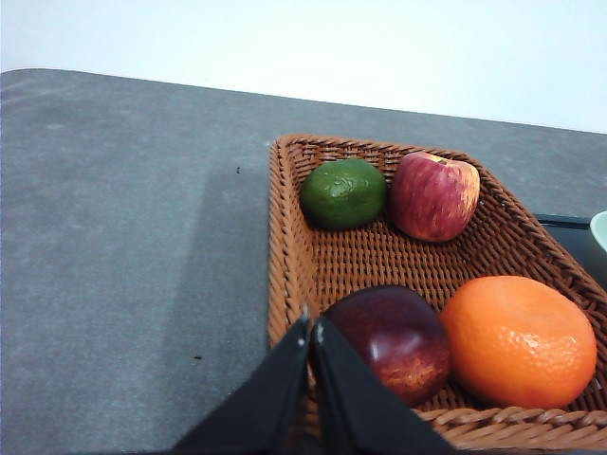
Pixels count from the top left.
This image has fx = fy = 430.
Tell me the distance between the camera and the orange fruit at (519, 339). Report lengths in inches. Close to 8.2 inches.
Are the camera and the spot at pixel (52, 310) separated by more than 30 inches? No.
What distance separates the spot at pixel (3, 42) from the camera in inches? Approximately 24.9 inches.
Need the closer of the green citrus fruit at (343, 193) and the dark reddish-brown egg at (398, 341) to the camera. The dark reddish-brown egg is closer.
